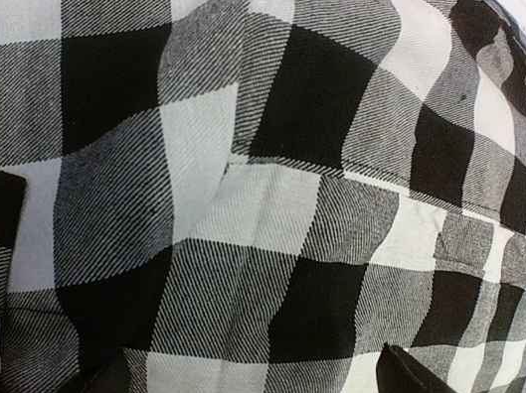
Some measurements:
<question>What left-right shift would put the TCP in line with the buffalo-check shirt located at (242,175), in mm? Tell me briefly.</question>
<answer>Roughly 3 mm to the left for the buffalo-check shirt.</answer>
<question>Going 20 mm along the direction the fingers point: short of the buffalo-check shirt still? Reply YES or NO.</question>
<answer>YES</answer>
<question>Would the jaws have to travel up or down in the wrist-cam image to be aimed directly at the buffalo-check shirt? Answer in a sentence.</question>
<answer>Shift up.</answer>
